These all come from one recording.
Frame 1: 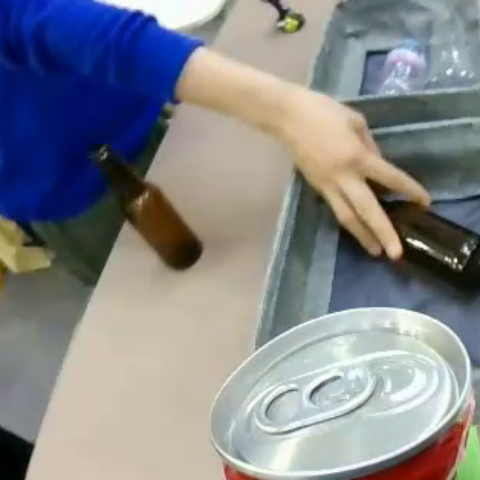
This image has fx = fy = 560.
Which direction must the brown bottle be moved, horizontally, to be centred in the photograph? right
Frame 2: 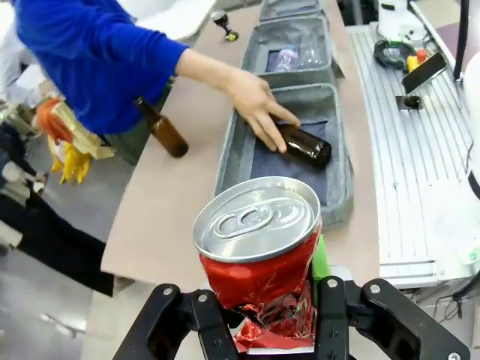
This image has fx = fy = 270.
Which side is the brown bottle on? left
